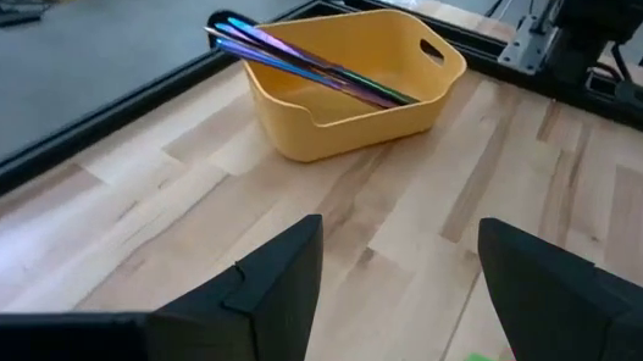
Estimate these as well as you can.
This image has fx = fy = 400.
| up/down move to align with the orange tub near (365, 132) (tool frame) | 1.8 in down |
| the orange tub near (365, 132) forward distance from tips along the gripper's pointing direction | 10.6 in |
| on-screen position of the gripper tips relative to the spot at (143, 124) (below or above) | below |
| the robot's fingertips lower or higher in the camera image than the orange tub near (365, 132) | lower |
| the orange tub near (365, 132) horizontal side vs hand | left |
